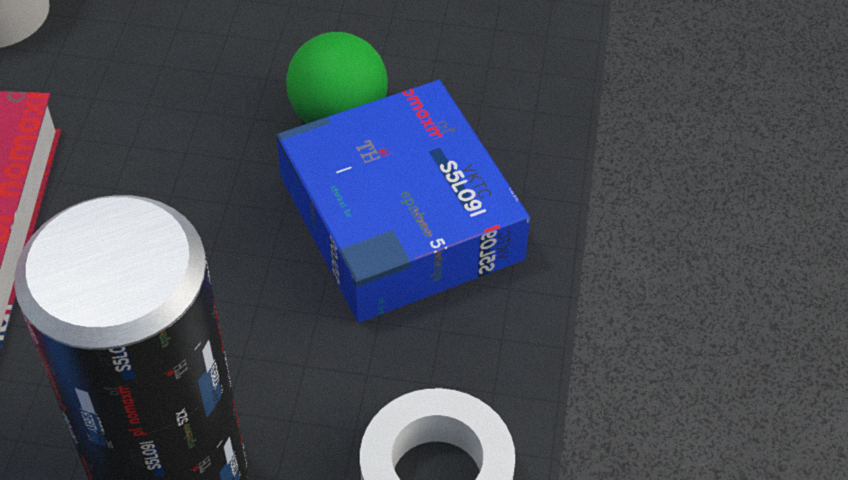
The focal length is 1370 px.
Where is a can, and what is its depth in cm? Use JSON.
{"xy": [132, 341], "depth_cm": 36.9}
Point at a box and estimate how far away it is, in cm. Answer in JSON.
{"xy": [402, 199], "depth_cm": 53.0}
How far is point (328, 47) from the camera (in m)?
0.56
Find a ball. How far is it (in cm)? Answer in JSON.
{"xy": [334, 76], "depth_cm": 55.6}
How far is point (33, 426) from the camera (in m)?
0.50
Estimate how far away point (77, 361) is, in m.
0.37
